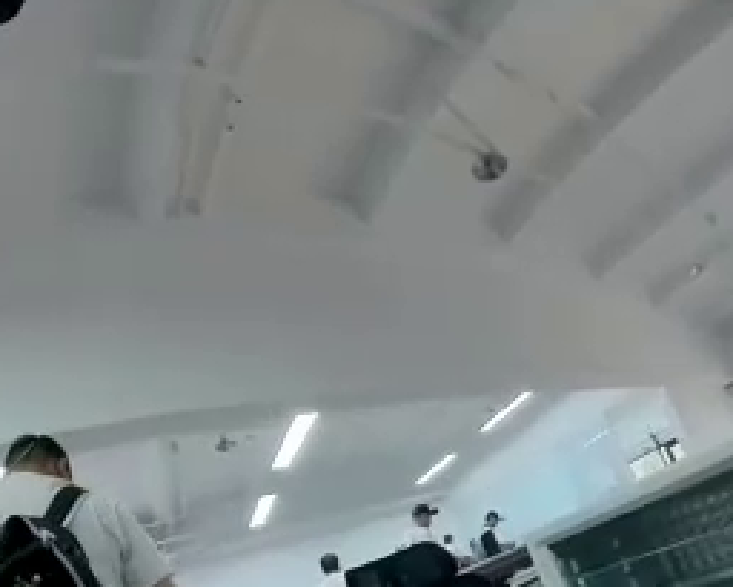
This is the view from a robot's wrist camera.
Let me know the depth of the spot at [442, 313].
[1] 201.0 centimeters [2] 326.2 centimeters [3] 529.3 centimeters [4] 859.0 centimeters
2
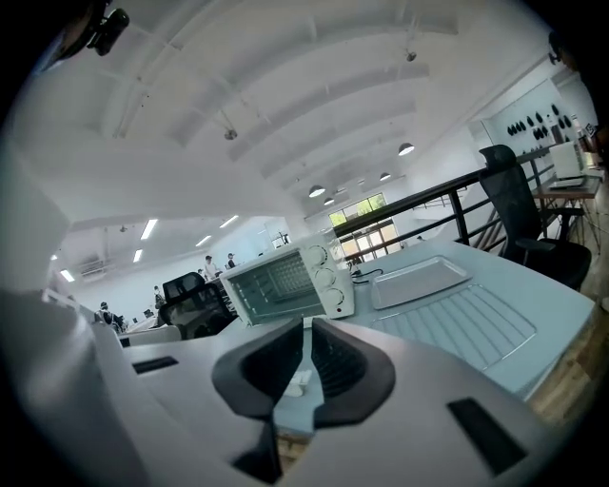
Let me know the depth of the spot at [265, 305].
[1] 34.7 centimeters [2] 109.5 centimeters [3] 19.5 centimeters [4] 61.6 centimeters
4
